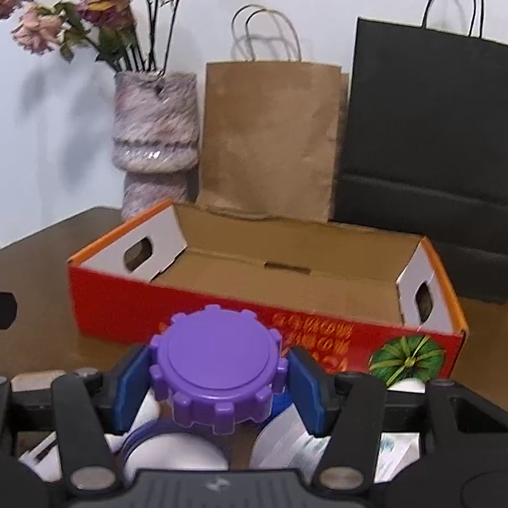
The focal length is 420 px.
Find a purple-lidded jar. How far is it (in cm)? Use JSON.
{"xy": [218, 370], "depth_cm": 13.7}
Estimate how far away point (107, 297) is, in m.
0.35
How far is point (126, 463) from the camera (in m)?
0.24
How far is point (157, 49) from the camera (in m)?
0.66
